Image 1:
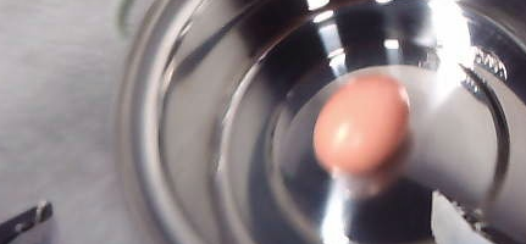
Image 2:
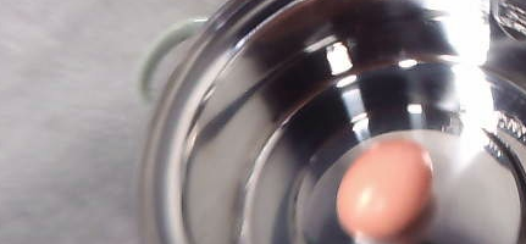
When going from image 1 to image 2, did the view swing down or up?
Up.

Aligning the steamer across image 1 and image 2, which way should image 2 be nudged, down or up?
Up.

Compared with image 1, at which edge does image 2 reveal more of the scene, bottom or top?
Top.

